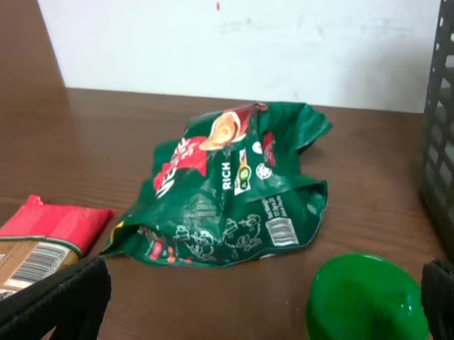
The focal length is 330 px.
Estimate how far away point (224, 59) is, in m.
0.60
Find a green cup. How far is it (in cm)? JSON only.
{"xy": [367, 300], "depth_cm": 18.3}
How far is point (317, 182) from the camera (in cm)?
29.2
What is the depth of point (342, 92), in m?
0.59
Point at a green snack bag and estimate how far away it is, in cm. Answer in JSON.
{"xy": [227, 196], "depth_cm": 27.5}
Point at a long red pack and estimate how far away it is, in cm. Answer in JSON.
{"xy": [24, 250], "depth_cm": 27.8}
